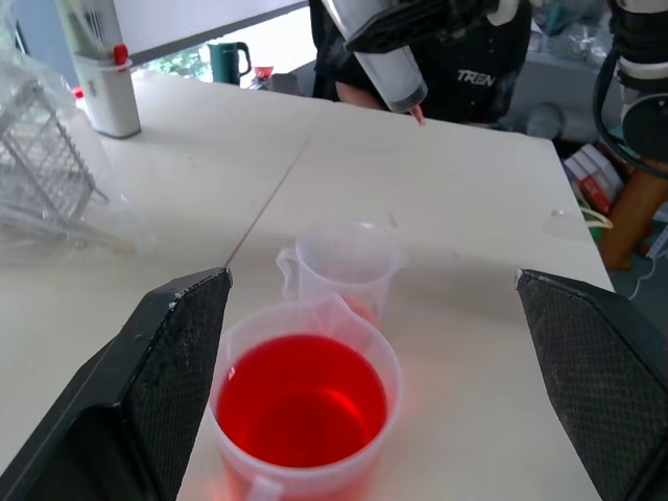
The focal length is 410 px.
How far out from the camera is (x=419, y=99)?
0.30 m

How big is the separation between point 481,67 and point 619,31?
725 millimetres

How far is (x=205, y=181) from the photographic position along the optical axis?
48.9 cm

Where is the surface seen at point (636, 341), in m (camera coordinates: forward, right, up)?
(0.064, 0.047, -0.014)

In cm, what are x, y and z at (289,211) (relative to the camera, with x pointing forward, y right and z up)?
(46.2, -4.9, 4.8)

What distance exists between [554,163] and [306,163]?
0.39 meters

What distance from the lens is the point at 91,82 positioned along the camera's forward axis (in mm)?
505

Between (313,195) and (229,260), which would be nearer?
(229,260)

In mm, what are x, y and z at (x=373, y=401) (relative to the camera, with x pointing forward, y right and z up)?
(228, 22, -82)

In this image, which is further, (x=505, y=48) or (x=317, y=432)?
(x=505, y=48)

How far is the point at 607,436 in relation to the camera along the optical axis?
0.07 meters

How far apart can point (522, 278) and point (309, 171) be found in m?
0.46

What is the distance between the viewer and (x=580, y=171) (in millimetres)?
1391

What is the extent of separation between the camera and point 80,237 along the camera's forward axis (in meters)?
0.37

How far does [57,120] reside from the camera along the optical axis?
1.097 feet

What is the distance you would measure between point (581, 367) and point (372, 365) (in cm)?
15.7

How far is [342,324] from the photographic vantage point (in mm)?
230

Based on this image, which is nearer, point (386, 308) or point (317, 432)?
point (317, 432)

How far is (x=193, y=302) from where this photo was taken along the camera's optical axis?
79 mm

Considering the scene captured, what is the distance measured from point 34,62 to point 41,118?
0.04 metres

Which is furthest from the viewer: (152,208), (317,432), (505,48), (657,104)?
(505,48)

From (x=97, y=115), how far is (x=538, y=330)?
1.950 feet

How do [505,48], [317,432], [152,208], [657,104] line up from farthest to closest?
[505,48], [152,208], [657,104], [317,432]
